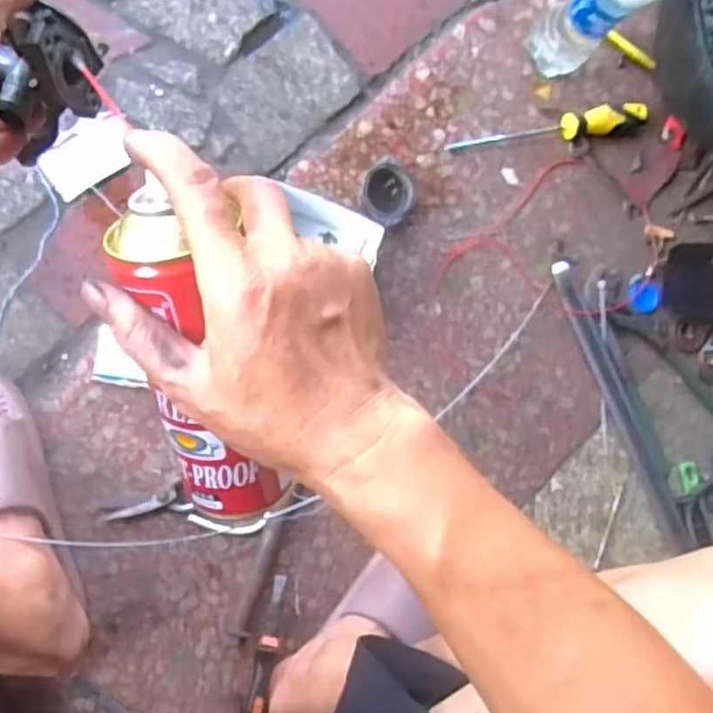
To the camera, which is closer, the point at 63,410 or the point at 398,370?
the point at 63,410

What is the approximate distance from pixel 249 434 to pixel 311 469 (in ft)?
0.094

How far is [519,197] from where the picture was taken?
0.799m

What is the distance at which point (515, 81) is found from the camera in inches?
32.14

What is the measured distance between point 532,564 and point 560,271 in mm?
577

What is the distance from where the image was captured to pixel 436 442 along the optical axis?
0.285 meters

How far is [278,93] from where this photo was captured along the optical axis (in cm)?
74.3

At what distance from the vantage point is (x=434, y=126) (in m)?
0.779

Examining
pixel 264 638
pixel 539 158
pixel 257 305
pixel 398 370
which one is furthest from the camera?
pixel 539 158

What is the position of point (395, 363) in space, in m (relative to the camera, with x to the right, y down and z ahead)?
(0.039, 0.008, 0.736)

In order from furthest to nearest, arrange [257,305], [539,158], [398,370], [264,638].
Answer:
[539,158] > [398,370] > [264,638] > [257,305]

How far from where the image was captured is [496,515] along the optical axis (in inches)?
11.07

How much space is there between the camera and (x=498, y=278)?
2.572ft

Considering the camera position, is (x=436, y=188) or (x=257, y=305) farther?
(x=436, y=188)

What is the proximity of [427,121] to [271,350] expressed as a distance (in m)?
0.579

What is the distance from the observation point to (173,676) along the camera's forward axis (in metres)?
0.634

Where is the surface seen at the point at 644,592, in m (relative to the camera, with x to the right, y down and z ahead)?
(0.148, 0.123, 0.371)

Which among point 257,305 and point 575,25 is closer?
point 257,305

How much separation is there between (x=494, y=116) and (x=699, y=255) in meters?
0.280

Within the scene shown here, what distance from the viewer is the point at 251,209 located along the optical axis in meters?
0.296

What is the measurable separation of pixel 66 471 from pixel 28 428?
56 mm

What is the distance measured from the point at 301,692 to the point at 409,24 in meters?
0.688

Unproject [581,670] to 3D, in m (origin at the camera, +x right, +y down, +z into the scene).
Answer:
(0.082, 0.116, 0.258)
